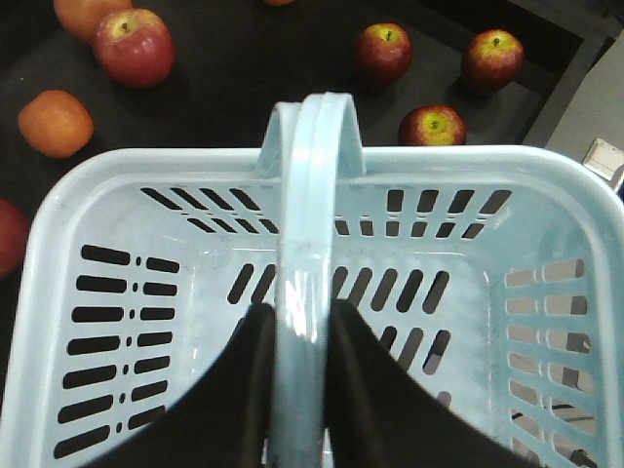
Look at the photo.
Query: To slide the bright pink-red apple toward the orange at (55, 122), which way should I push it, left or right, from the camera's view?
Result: Left
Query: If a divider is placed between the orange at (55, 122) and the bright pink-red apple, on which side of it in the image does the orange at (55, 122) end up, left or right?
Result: Left
